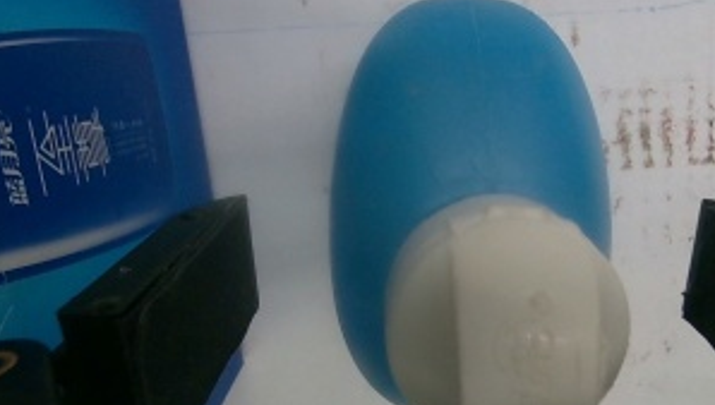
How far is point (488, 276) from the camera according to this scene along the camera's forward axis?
6.2 centimetres

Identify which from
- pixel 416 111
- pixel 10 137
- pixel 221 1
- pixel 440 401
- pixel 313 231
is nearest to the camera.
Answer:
pixel 440 401

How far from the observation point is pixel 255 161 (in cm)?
25.5

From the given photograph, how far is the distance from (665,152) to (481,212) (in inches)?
8.84

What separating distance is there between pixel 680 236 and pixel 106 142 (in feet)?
0.857

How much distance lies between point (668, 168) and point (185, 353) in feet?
0.823

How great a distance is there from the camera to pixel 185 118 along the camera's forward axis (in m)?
0.231

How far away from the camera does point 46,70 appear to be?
5.45 inches

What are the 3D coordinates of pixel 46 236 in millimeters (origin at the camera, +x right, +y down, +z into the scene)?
(-74, 8, 134)

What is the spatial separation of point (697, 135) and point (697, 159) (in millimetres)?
12

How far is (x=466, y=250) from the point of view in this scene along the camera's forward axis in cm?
6.5

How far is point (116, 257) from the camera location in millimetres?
164

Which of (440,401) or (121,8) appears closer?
(440,401)

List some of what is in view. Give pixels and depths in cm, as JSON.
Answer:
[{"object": "bottle", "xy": [461, 176], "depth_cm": 7.9}]

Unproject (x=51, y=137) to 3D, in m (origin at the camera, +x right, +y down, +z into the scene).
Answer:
(-0.076, -0.016, 0.138)

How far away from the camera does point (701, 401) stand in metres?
0.276

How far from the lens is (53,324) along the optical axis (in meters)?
0.135

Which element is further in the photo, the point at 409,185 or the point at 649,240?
the point at 649,240
